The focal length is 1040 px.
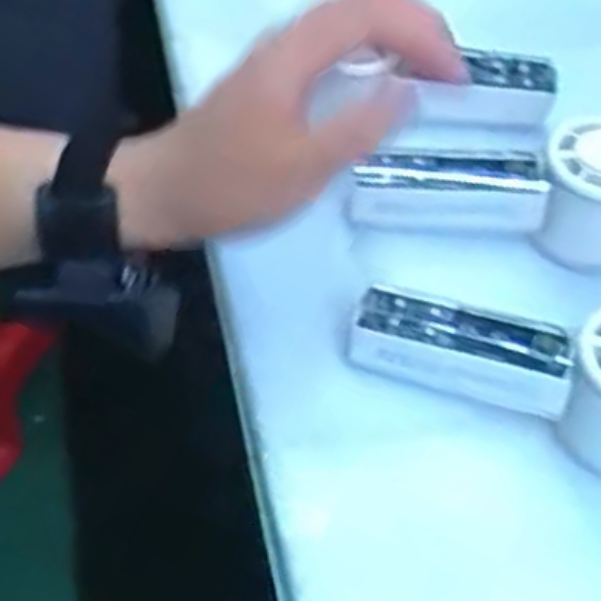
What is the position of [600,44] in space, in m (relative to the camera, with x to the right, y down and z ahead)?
(0.191, -0.164, 0.676)

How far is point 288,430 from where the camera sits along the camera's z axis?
0.468 metres

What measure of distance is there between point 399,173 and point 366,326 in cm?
9.8

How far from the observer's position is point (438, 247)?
54.6 centimetres

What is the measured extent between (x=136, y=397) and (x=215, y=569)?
0.223 m

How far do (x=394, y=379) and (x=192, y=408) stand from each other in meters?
0.788

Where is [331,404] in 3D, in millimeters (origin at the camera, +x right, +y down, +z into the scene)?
(14, 47, 479)

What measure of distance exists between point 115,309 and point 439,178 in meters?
0.180

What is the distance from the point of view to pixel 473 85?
0.574 metres

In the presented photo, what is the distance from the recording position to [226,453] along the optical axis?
124.2 cm

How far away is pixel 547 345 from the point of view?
0.462 m

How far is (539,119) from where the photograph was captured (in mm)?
586

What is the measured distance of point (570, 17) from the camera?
2.267 feet

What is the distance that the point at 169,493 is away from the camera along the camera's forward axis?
125.1 cm

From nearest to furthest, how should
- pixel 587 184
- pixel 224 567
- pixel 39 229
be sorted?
pixel 39 229, pixel 587 184, pixel 224 567

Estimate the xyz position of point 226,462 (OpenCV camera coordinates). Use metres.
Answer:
(-0.089, 0.193, 1.246)

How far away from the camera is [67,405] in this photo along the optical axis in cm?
127.6

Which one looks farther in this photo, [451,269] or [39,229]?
[451,269]

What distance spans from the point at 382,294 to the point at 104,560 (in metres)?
0.857

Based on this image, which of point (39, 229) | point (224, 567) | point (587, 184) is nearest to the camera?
point (39, 229)

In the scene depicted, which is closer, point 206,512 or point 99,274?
point 99,274

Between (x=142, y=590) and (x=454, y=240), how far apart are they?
81.2 cm

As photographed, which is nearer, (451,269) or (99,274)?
(99,274)
